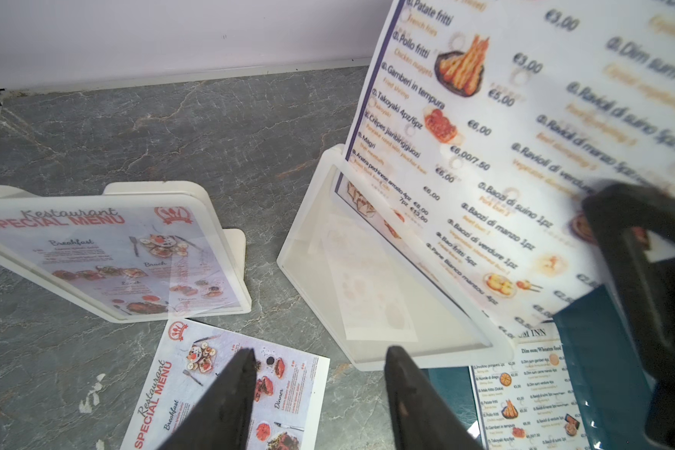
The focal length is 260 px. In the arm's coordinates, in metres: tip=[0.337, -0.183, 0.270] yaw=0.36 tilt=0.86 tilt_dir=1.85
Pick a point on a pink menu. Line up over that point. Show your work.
Pink menu: at (105, 254)
Going straight down, the gripper lands at: (295, 339)
Offset right in the image ≈ -0.154 m
Offset up in the image ≈ 0.062 m
Image right, in the arm's axes = (cos(yaw), sin(yaw)) = (cos(0.36), sin(0.36)) = (0.936, 0.352)
Image up, in the arm's axes = (-sin(yaw), cos(yaw)) = (-0.352, 0.936)
Move = offset right × image right + offset up × image up = -0.154 × (0.936, 0.352) + 0.062 × (-0.352, 0.936) = (-0.166, 0.004) m
Target = tip + move = (0.337, -0.183) + (-0.166, 0.004) = (0.171, -0.179) m
Length of the move = √((-0.166)² + 0.004²) = 0.166 m
Lined up before moving (within 0.02 m)? 0.166 ≥ 0.02, so no
